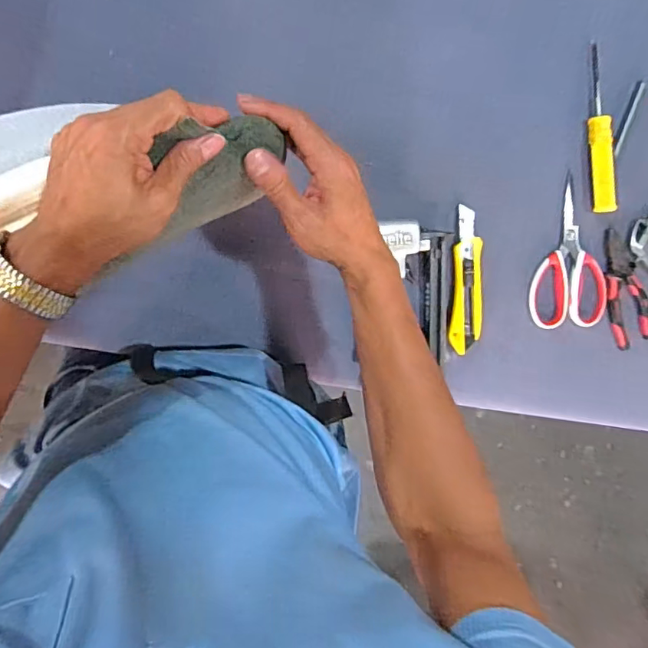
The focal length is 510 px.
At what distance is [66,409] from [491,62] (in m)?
0.601

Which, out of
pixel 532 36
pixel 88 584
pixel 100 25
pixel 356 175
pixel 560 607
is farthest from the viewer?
pixel 560 607

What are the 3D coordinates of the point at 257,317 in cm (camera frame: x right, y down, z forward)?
(-7.8, -1.3, 60.8)

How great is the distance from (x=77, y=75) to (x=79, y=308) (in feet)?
0.798

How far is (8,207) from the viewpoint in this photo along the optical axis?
343 mm

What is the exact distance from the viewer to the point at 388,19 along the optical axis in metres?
0.557

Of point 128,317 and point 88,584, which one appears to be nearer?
point 88,584

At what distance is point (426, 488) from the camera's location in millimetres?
396

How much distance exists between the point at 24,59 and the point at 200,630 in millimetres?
533

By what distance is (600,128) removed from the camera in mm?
580

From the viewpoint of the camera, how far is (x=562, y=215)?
613mm

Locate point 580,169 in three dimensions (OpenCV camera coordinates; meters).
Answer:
(0.314, -0.193, 0.600)

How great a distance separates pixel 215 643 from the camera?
251mm

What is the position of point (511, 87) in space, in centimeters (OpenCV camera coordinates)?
(22.5, -28.8, 57.8)

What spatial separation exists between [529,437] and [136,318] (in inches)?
51.04

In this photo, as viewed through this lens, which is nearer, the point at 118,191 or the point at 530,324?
the point at 118,191

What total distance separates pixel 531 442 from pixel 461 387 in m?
1.021

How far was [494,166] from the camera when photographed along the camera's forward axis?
597mm

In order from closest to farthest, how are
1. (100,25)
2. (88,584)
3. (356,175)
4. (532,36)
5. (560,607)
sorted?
(88,584)
(356,175)
(100,25)
(532,36)
(560,607)

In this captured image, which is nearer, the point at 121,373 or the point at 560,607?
the point at 121,373

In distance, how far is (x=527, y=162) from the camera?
59.4 cm

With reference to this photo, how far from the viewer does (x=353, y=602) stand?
0.290 m

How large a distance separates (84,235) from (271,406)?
232 millimetres
